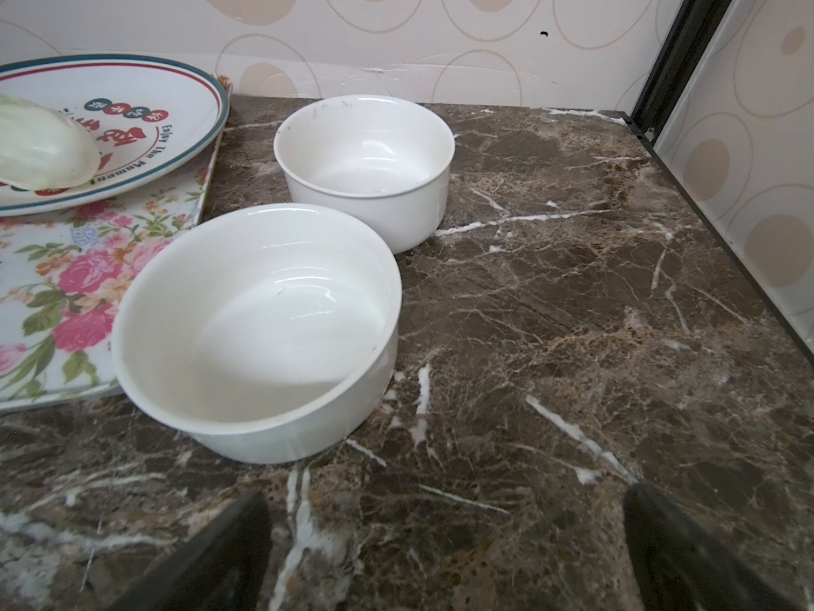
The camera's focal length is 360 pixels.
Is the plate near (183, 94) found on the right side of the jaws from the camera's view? No.
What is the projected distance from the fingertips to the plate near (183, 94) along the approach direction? 27.0 cm.
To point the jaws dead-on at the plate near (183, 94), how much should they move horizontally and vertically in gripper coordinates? Left: 21.8 cm, up: 9.5 cm.
